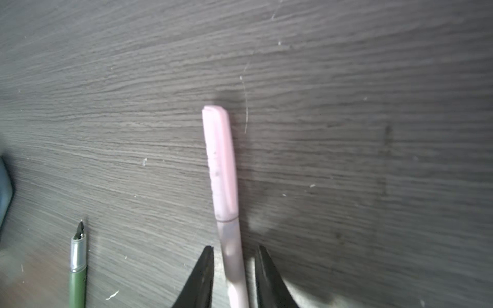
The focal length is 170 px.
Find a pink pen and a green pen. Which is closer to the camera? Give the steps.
Pink pen: at (214, 118), depth ≈ 8.3 cm
Green pen: at (77, 242), depth ≈ 15.8 cm
Comparison: 8.3 < 15.8
Answer: pink pen
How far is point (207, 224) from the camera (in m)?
0.11
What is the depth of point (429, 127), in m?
0.07
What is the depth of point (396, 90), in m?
0.07
